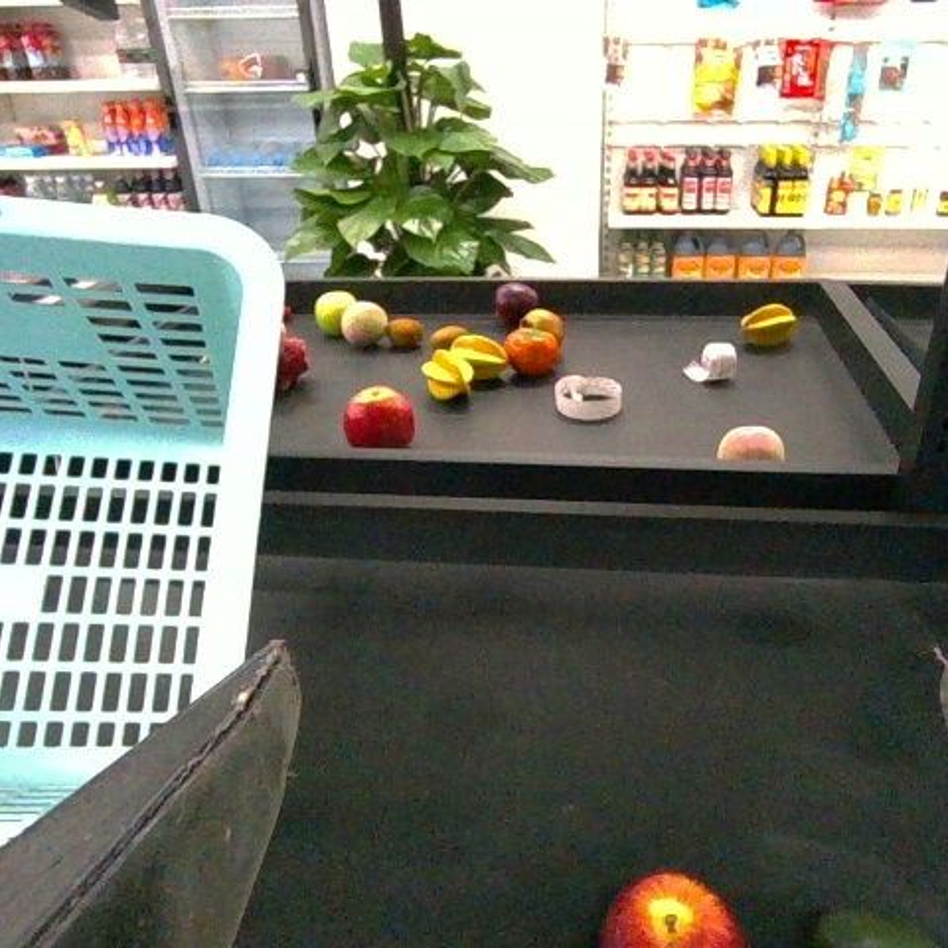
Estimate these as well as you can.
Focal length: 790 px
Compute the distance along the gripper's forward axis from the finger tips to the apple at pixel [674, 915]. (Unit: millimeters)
The approach-axis offset between the TCP and the apple at pixel [674, 915] is 181 millimeters.

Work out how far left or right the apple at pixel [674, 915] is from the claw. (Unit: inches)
Compared with the fingertips, the apple at pixel [674, 915] sits off to the side by 2.7 inches right.

